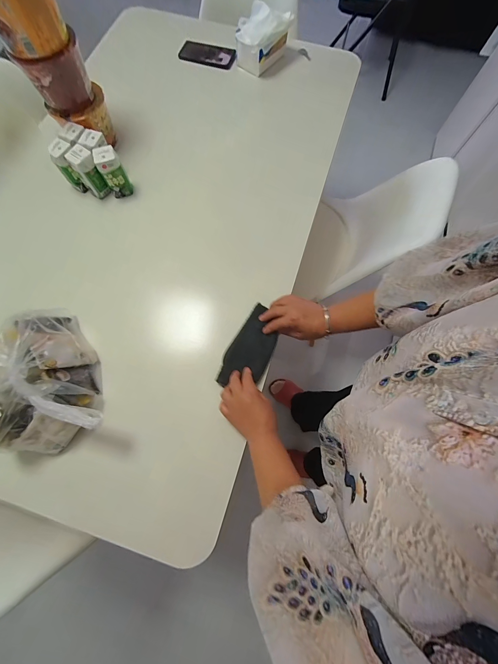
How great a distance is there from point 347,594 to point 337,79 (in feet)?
3.655

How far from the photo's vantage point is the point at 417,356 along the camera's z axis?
0.896ft

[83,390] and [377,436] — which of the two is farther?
[83,390]

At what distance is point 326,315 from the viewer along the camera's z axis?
524 mm

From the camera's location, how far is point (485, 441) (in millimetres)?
186

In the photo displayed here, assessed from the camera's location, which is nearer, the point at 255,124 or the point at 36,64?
the point at 36,64

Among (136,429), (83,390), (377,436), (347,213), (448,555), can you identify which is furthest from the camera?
(347,213)

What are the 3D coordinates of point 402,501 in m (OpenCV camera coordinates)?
(0.111, 0.123, 0.199)

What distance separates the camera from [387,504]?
21.0cm

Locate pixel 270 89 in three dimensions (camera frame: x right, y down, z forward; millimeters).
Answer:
(66, -738, 836)

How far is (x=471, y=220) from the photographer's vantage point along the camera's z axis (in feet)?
3.521

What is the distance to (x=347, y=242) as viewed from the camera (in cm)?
106.7

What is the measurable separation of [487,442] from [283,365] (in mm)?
1425

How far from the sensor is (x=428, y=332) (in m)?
0.287

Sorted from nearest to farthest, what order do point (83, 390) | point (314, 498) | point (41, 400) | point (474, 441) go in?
1. point (474, 441)
2. point (314, 498)
3. point (41, 400)
4. point (83, 390)

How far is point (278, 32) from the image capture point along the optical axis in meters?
0.727

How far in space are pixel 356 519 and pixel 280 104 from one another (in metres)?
1.058

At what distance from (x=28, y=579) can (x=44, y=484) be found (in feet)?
0.461

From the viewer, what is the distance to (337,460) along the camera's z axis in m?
0.354

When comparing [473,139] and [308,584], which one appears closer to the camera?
[308,584]

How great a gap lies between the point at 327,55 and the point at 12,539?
141.2 centimetres

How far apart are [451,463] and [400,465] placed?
0.033 m

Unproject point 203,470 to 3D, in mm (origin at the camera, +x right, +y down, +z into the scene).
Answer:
(-93, 288, 569)
